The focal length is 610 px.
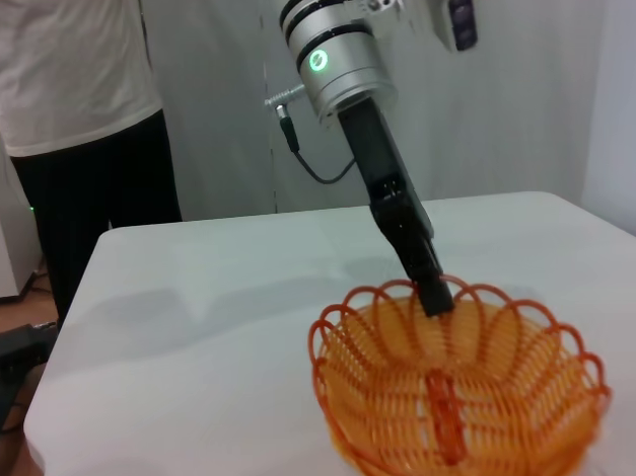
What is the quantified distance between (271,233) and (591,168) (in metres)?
0.437

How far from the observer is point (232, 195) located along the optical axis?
2.026 m

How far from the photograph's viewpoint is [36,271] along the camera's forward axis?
6.800 feet

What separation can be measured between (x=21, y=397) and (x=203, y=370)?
4.046ft

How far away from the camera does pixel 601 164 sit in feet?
2.622

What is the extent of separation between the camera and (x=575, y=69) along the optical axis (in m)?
0.954

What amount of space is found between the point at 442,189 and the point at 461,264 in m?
0.879

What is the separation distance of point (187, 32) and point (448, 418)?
1.658 meters

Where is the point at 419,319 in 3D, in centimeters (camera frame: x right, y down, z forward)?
(7.3, 5.9, 44.2)

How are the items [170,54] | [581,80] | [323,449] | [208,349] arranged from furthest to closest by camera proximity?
1. [170,54]
2. [581,80]
3. [208,349]
4. [323,449]

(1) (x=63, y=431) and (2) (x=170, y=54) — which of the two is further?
(2) (x=170, y=54)

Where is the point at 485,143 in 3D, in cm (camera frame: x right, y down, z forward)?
(34.1, -19.3, 125.3)

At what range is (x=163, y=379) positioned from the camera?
45.1 cm

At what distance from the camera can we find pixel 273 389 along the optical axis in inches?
17.28

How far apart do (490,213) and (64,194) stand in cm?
81.8

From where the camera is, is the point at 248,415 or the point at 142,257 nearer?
the point at 248,415

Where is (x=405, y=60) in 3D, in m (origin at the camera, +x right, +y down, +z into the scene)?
(0.228, -0.465, 1.611)

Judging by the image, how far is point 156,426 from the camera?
15.79 inches

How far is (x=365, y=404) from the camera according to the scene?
39.5 centimetres

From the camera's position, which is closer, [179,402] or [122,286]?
[179,402]

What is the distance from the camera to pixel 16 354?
4.764 feet

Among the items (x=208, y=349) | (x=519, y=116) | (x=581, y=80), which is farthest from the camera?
(x=519, y=116)

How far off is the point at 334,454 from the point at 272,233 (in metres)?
0.375
